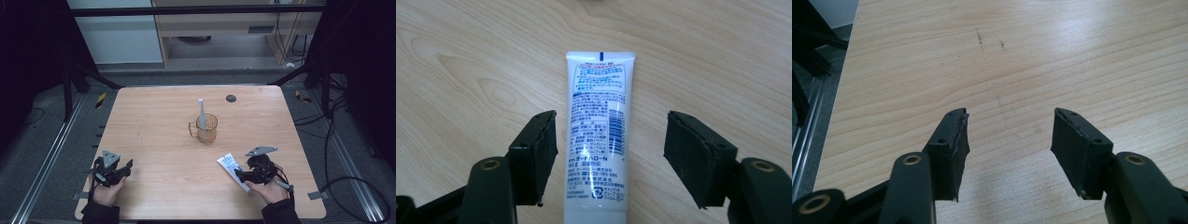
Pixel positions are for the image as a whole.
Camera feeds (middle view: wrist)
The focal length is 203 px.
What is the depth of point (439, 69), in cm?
19.7
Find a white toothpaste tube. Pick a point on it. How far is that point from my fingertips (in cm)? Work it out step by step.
Where the fingertips would meet: pixel (609, 127), depth: about 11.2 cm
White toothpaste tube: pixel (597, 135), depth: about 13.1 cm
Forward = object depth - fingertip depth = 13.1 - 11.2 = 1.9 cm
Right of the fingertips: about -0.6 cm
Down from the fingertips: about 0.7 cm
Distance = sqrt(forward^2 + right^2 + down^2) = sqrt(1.9^2 + (-0.6)^2 + 0.7^2) = 2.1 cm
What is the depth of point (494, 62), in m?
0.20
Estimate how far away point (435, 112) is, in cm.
18.0
